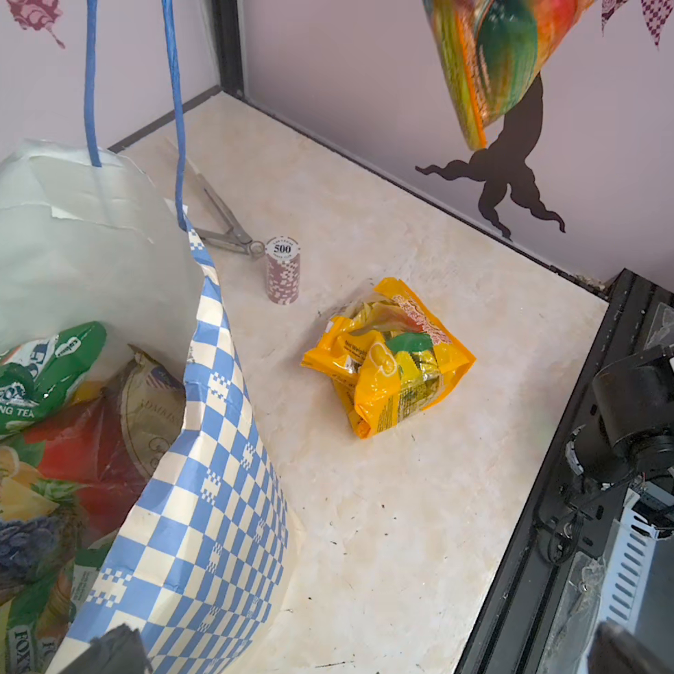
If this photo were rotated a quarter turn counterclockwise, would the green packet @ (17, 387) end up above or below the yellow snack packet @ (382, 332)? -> below
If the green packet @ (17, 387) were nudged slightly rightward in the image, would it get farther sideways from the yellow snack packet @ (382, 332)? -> no
